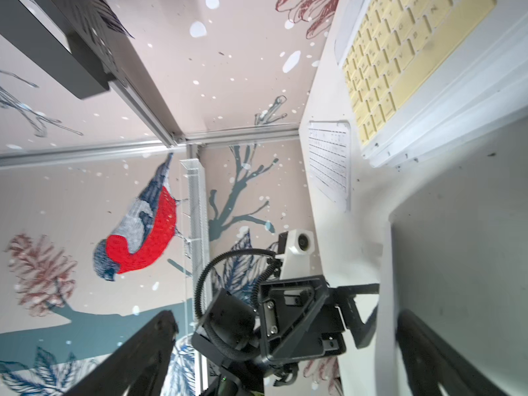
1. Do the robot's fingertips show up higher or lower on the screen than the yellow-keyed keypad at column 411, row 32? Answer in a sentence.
The robot's fingertips are lower in the image.
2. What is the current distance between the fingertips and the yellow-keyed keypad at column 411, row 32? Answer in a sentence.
The distance separating the yellow-keyed keypad at column 411, row 32 from the fingertips is 198 millimetres.
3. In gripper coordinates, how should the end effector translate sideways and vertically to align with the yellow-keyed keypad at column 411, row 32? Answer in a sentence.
The sideways and vertical offset from the gripper's axis to the yellow-keyed keypad at column 411, row 32 is 91 millimetres to the right and 113 millimetres up.
